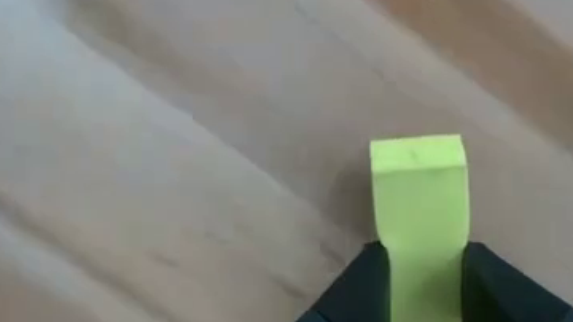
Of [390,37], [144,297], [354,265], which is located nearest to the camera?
[354,265]

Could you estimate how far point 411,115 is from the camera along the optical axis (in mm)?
115

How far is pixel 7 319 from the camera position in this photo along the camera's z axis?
0.142 m

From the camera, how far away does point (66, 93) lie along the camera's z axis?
0.129 m

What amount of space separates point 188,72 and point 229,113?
1.3cm

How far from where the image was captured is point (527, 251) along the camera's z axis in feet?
0.375

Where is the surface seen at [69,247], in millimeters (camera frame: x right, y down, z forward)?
(-52, 21, 135)

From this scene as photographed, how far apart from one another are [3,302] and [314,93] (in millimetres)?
94

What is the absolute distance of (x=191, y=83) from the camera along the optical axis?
123mm

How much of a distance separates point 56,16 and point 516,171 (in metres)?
0.110

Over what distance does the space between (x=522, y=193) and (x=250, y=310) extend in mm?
72

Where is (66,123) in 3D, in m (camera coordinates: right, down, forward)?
(-0.050, -0.008, 0.130)

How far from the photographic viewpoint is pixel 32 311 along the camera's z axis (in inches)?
5.51

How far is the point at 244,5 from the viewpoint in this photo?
0.118 m

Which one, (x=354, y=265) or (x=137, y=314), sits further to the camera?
(x=137, y=314)

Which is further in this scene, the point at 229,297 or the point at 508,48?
the point at 229,297

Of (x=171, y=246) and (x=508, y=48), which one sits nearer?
(x=508, y=48)

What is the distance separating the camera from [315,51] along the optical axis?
0.117 meters

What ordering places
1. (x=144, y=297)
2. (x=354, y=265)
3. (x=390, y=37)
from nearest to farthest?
(x=354, y=265) < (x=390, y=37) < (x=144, y=297)

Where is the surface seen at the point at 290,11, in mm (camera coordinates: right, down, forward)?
(1, -33, 116)

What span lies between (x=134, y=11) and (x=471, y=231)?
91 mm

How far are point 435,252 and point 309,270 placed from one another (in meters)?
0.038

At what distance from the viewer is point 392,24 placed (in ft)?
0.369
